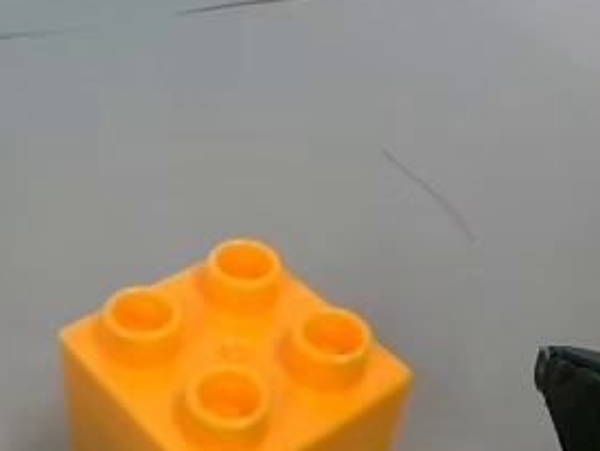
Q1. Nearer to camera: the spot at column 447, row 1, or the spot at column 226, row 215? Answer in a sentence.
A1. I'd say the spot at column 226, row 215.

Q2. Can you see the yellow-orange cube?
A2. yep

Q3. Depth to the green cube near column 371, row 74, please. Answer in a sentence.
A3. The camera can't see the green cube from here.

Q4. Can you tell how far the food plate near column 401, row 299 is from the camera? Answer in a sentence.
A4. I don't see a food plate.

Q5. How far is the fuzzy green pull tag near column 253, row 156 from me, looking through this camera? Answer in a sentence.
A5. The camera can't see the fuzzy green pull tag from here.

